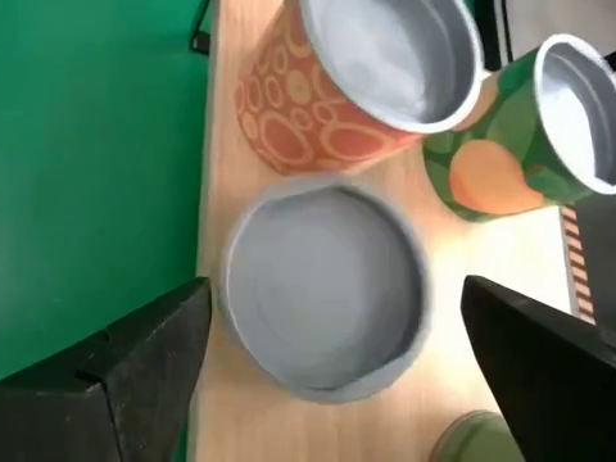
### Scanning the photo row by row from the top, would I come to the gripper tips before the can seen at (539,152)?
No.

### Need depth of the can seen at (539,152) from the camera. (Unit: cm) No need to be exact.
About 15 cm from the camera.

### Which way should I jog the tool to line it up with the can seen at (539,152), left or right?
right

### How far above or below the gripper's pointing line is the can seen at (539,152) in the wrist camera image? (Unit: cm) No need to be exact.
Just 3 cm up.

